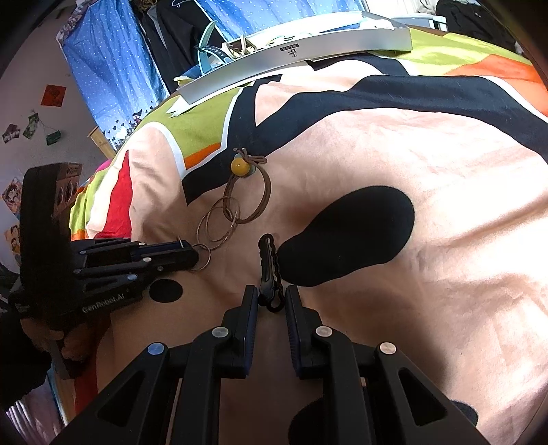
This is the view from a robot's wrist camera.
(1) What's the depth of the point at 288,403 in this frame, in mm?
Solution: 74 mm or so.
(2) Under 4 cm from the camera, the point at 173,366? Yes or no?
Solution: no
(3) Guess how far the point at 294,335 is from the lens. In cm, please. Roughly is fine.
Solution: That's 8 cm.
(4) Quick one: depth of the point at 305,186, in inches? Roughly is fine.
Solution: Somewhere near 6 in.
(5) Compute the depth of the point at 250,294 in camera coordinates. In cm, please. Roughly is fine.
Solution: The point at 250,294 sits about 11 cm away.
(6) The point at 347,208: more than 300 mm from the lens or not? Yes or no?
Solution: no
